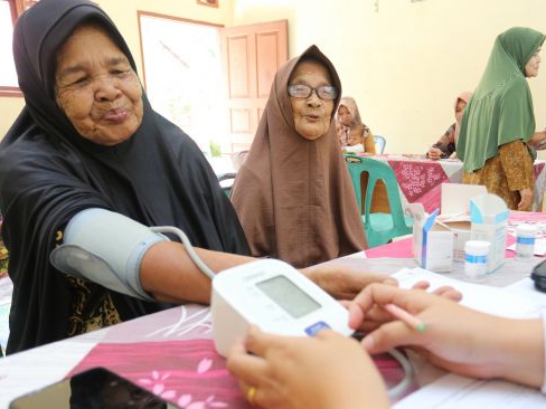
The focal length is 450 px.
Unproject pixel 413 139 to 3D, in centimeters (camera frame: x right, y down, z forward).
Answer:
(147, -68, 460)

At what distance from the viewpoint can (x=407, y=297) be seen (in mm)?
493

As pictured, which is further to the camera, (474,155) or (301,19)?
(301,19)

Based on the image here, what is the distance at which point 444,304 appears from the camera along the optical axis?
48cm

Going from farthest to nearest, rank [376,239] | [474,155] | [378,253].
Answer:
1. [474,155]
2. [376,239]
3. [378,253]

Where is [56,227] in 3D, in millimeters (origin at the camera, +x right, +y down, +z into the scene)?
(-342, 36, 717)

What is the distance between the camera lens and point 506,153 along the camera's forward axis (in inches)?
89.6

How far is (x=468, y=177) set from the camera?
2.51m

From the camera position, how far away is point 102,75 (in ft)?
2.93

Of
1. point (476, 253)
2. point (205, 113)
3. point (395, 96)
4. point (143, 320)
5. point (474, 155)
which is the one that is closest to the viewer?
point (143, 320)

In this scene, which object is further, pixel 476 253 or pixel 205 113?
pixel 205 113

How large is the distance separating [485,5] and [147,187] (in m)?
4.04

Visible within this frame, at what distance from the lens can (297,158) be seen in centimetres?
139

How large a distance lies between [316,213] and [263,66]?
4463 mm

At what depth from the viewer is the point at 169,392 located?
460 millimetres

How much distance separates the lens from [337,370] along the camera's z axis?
1.25ft

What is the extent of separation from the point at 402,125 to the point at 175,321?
4.42 m

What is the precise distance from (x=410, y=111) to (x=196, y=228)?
13.2ft

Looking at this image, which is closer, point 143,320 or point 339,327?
point 339,327

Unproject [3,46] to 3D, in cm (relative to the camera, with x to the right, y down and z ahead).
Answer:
(-245, -144, 414)

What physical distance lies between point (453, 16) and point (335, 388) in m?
4.50

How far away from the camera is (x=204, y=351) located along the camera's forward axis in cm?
54

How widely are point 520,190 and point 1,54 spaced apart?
4.38 m
